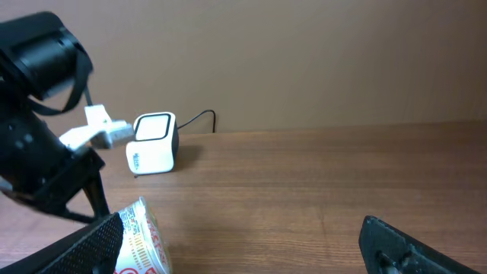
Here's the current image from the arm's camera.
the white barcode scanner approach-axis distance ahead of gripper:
344 mm
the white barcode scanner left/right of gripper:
Left
